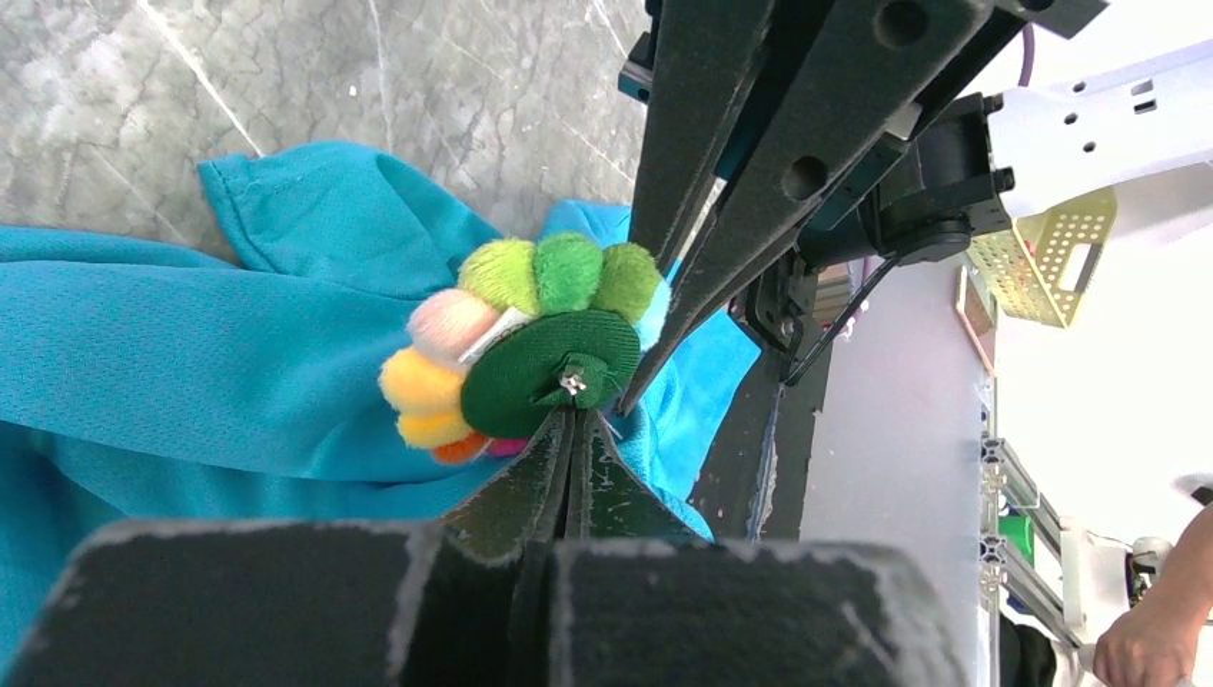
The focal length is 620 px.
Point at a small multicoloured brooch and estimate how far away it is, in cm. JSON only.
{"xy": [532, 337], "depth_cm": 12.3}
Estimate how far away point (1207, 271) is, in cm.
101.5
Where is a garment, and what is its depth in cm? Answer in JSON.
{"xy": [195, 408], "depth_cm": 15.2}
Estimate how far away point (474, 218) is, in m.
0.266
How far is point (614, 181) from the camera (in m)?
0.350
